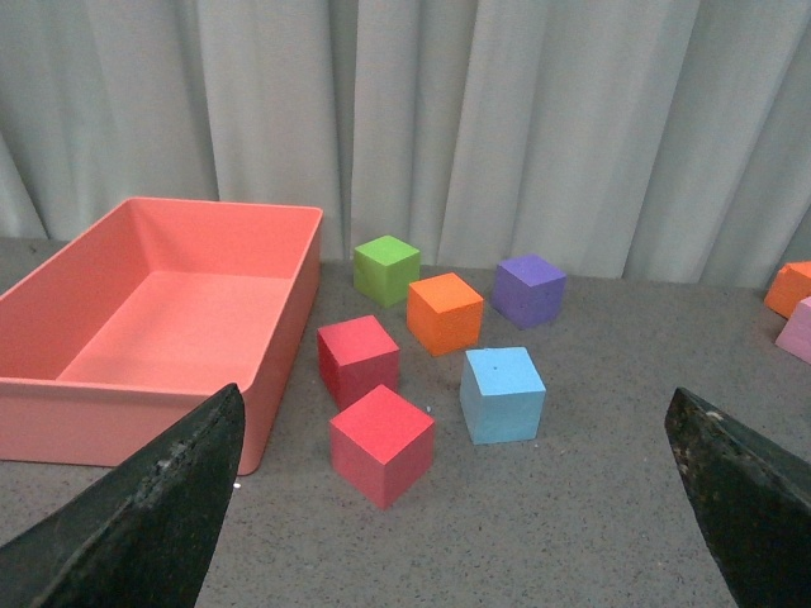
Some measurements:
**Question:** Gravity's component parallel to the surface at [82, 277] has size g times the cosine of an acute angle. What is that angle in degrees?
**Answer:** 3

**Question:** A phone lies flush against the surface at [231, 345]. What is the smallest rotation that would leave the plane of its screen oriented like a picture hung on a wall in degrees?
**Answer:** 89

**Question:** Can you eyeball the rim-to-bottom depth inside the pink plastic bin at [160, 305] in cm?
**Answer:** 10

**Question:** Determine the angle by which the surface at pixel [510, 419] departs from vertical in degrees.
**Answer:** 1

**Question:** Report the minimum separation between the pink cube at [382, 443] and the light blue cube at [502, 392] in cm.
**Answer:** 5

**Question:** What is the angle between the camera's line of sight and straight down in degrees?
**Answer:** 57

